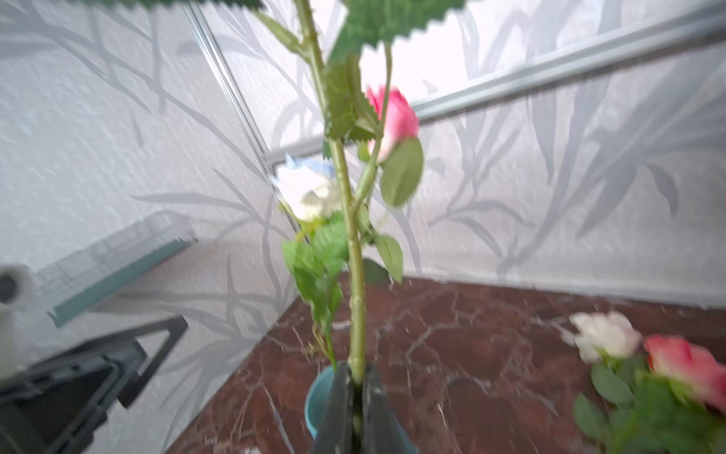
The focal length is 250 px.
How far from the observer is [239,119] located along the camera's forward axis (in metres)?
0.74

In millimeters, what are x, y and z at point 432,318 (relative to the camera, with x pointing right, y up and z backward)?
(174, -184, -560)

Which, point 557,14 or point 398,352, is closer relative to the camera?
point 557,14

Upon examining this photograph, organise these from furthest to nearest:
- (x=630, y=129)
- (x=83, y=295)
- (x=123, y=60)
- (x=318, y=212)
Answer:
(x=123, y=60) > (x=83, y=295) > (x=630, y=129) > (x=318, y=212)

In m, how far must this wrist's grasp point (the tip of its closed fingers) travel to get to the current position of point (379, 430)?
0.03

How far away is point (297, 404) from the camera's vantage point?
515 mm

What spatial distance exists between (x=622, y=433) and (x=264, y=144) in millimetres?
893

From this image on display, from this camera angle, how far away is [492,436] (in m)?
0.36

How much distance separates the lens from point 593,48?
0.33 m

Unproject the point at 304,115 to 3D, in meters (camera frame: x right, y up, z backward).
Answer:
(-0.126, 0.270, -0.652)

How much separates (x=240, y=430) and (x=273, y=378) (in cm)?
10.3

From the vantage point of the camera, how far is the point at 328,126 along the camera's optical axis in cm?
8.7

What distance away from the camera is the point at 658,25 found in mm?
295

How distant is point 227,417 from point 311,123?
662 mm

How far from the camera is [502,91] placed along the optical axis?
0.39 m

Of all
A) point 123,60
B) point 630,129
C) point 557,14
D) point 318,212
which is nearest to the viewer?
point 318,212

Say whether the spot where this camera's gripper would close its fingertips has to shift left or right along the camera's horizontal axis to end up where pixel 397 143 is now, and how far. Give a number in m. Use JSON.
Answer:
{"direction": "right", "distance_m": 0.036}

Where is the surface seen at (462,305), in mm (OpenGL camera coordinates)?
(238, -158, -557)

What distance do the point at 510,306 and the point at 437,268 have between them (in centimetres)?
19.9

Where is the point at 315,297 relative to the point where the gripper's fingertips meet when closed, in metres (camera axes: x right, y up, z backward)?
(-0.036, -0.012, -0.151)

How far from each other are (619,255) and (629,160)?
0.549 ft

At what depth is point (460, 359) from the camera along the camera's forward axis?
1.529ft

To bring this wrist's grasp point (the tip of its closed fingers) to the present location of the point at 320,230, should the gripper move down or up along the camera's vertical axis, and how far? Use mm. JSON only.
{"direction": "up", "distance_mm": 49}

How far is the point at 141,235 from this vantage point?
0.56 meters

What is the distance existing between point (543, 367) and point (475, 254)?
0.25 meters

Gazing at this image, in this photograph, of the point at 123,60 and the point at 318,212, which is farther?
the point at 123,60

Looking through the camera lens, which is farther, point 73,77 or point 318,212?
point 73,77
